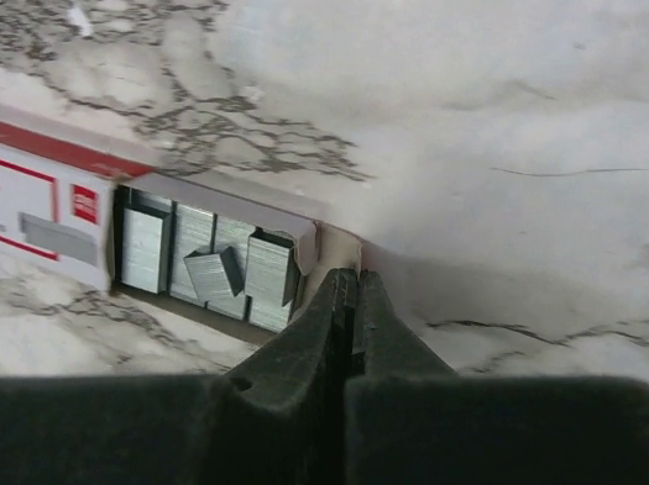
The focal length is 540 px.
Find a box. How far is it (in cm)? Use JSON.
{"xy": [63, 188], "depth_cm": 14.9}
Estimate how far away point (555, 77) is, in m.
0.124
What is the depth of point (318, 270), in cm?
15.4
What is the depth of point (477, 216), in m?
0.139
